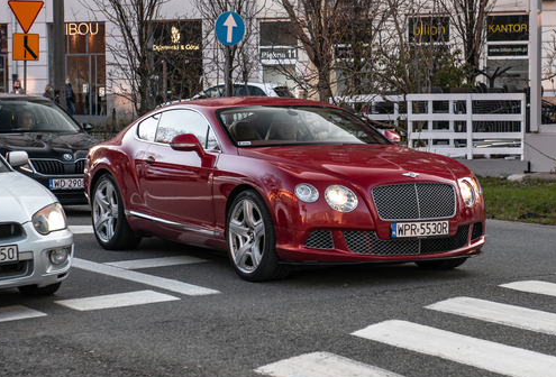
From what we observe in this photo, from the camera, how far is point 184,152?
28.9 ft

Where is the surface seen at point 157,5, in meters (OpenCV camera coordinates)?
(-3.10, -4.74, 25.72)

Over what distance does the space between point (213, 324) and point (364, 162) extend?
2.13 meters

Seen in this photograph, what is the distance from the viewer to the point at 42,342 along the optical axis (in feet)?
19.1

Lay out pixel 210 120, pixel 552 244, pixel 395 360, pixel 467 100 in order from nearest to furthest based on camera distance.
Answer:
pixel 395 360 → pixel 210 120 → pixel 552 244 → pixel 467 100

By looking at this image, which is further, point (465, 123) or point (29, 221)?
point (465, 123)

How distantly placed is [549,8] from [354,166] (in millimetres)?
26009

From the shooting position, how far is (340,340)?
573cm

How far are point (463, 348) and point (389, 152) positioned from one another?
9.92ft

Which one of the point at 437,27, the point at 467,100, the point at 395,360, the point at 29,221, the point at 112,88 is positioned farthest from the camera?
the point at 112,88

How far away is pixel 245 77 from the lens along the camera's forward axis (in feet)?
67.4

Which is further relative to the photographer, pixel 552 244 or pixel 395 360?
pixel 552 244

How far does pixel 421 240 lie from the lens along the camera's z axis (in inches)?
296

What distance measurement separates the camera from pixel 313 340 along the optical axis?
5.74 m

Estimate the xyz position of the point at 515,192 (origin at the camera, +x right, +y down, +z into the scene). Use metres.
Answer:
(3.53, 0.06, 14.70)

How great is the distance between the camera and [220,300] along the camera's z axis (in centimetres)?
706

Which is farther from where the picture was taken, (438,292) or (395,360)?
(438,292)

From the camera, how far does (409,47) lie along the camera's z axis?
19198mm

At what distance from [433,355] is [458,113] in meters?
13.0

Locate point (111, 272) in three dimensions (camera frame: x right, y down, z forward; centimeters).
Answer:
(-141, 71, 846)

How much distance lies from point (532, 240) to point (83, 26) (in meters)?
29.0

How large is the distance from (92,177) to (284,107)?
95.3 inches

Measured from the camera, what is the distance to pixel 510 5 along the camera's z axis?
32.4 m
